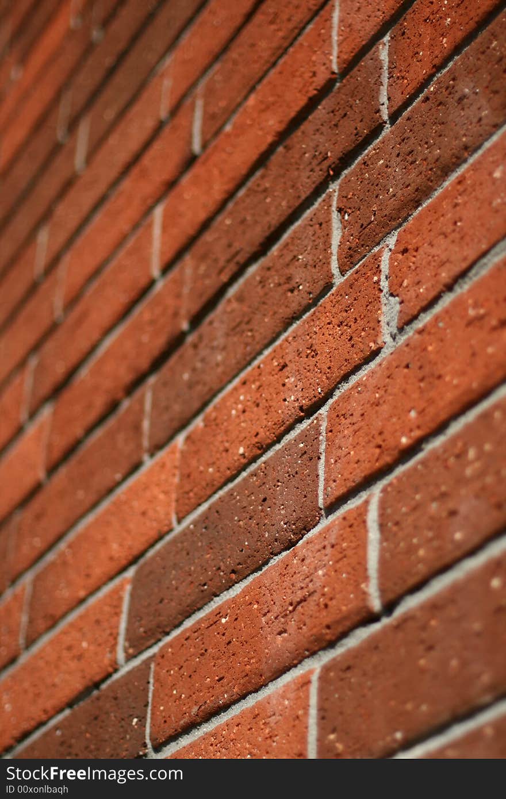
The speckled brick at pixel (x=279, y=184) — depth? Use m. approximately 0.712 m
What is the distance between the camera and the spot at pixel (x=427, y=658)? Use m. approximately 0.520 m
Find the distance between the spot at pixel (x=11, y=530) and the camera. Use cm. approximately 91.8 cm
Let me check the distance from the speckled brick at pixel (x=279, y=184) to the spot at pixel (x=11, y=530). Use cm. approximately 35.7 cm
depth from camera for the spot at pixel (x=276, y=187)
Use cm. approximately 71.3 cm
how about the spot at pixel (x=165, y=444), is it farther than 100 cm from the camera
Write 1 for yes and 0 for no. 0
